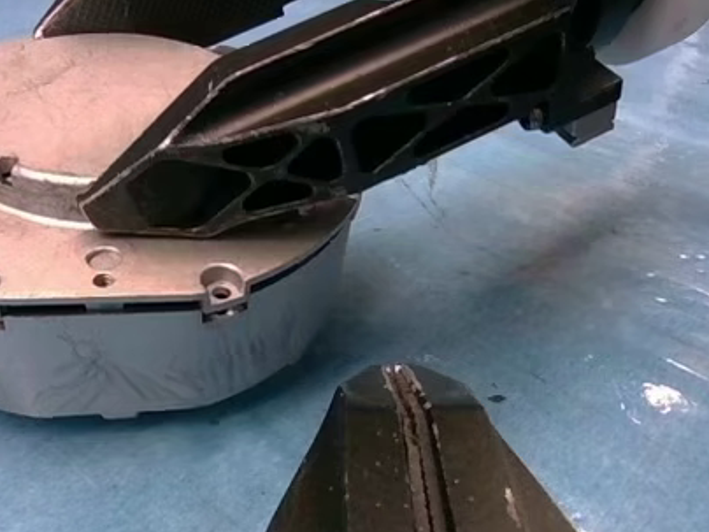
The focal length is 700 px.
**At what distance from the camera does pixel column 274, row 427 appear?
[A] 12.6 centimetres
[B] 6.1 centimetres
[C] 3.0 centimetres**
A

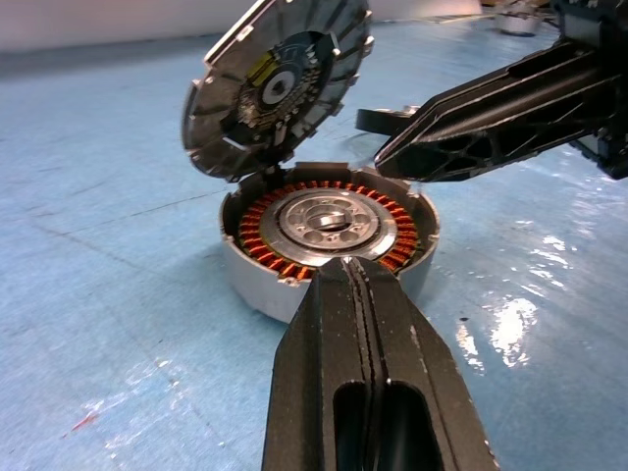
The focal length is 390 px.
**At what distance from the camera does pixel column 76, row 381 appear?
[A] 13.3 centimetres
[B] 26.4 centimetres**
A

